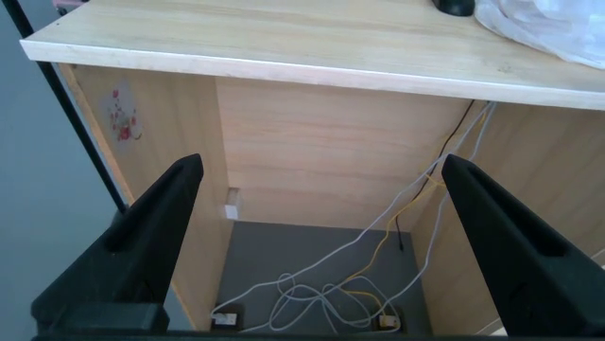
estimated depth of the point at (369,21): 37.8 centimetres
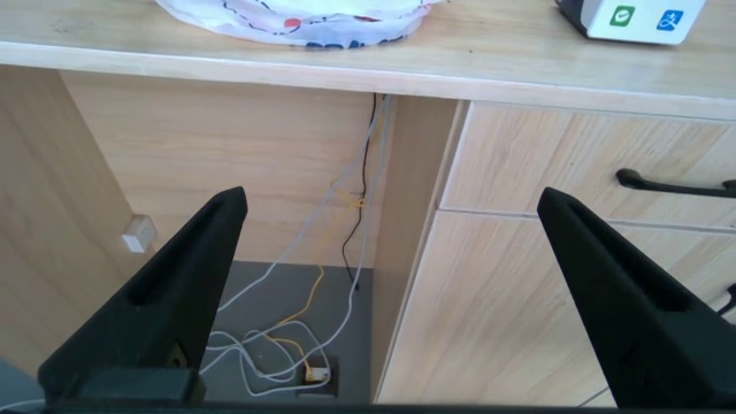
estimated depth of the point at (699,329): 7.7 centimetres
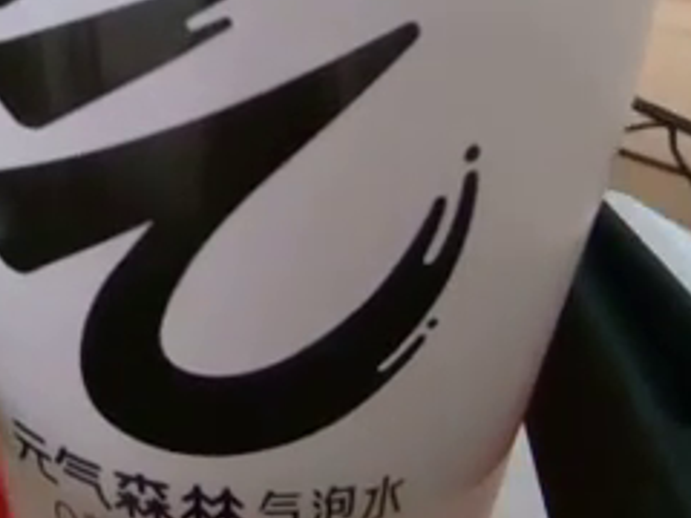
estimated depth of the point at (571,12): 7.1 centimetres
